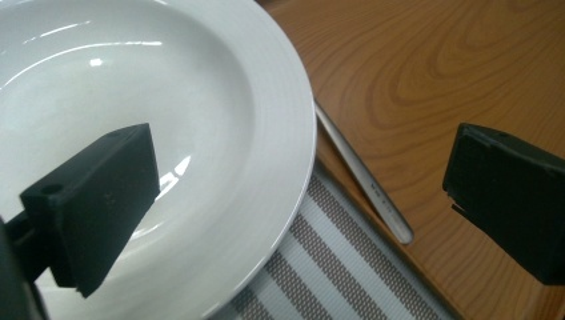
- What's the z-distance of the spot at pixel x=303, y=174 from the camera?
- 13.3 centimeters
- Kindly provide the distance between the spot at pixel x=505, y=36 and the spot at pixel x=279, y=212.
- 26.7 centimeters
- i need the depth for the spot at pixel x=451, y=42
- 23.3 centimeters
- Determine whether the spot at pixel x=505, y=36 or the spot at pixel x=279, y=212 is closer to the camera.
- the spot at pixel x=279, y=212
